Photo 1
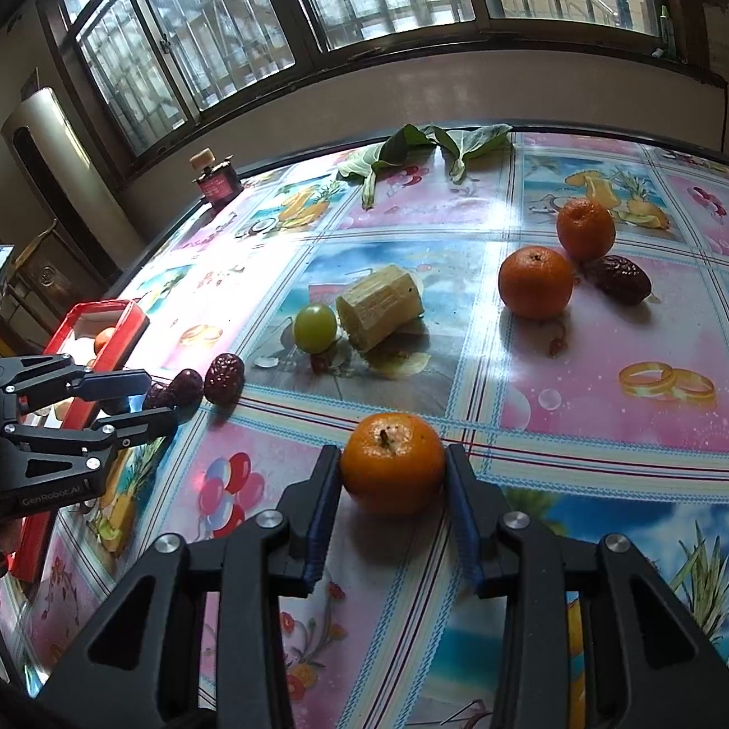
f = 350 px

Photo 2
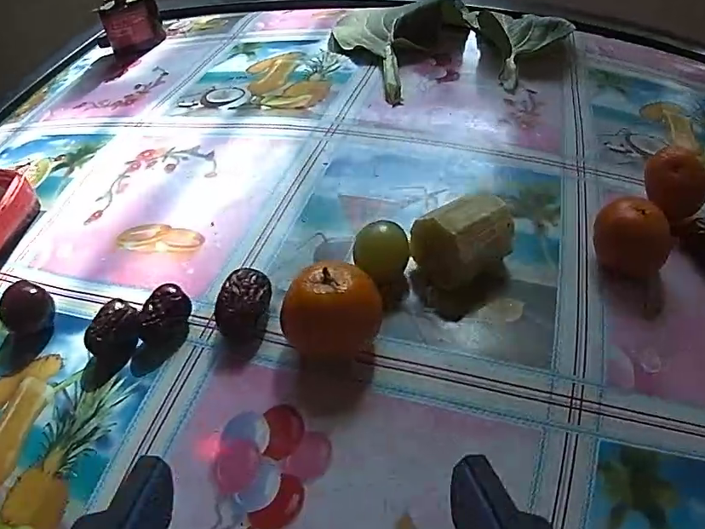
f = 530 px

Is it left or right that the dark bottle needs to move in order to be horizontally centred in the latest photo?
right
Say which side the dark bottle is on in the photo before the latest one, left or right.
left
